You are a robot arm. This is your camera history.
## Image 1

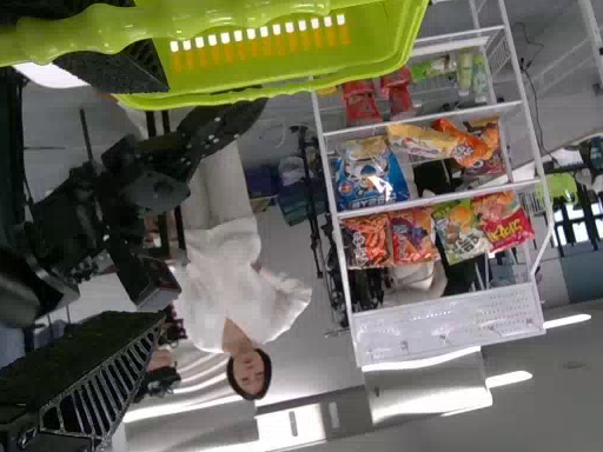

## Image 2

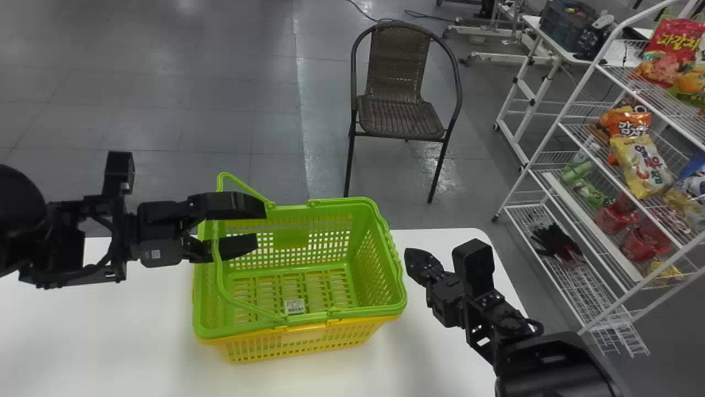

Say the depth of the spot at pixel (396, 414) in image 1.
Looks like 12.3 feet.
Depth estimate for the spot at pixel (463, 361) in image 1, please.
Somewhere near 12.3 feet.
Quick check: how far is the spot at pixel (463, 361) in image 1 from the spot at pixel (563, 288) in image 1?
They're about 20.5 feet apart.
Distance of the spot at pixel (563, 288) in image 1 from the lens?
Close to 28.6 feet.
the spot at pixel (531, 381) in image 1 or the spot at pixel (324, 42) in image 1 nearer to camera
The spot at pixel (324, 42) in image 1, I think.
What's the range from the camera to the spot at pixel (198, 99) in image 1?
Around 1.4 feet.
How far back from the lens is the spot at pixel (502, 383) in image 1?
16.9 feet, roughly.
